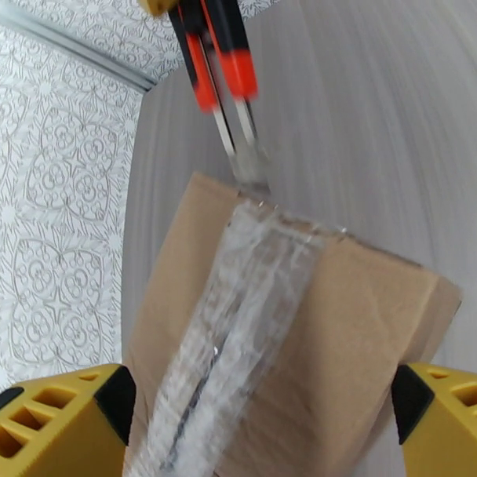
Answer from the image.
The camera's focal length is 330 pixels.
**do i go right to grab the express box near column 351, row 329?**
Yes

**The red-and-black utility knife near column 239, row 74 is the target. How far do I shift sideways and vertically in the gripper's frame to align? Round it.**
It's 1 cm left and 8 cm up in the gripper's frame.

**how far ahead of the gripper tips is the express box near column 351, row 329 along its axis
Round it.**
2 cm from the fingertips.

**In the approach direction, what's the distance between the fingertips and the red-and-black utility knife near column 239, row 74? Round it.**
Still 8 cm.

